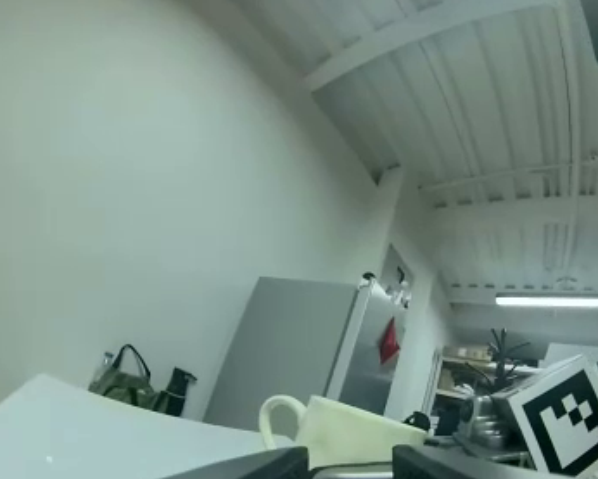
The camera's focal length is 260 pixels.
Estimate depth: the spot at (576, 315). Looks like 7.2 feet.
Which is further off, the spot at (495, 139) or the spot at (519, 108)? The spot at (495, 139), I'd say.
Find the distance between the spot at (353, 118) and the camera. 6.6 feet, roughly.
The spot at (230, 325) further away than the spot at (517, 163)? Answer yes or no. no
Let me check the distance from the spot at (519, 108) to the spot at (593, 384). It's about 6.6 feet.
